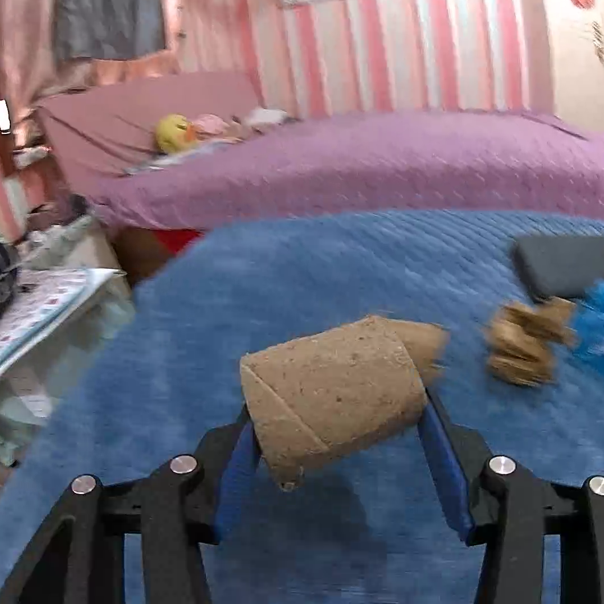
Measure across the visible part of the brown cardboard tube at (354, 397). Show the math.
True size: about 4.3 cm
Edge pixels: (333, 328), (370, 445)
Size in the image = sqrt((370 - 333)^2 + (445 - 328)^2) = 123 px
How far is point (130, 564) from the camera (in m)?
0.114
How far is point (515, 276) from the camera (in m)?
0.260
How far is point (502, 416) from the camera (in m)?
0.169
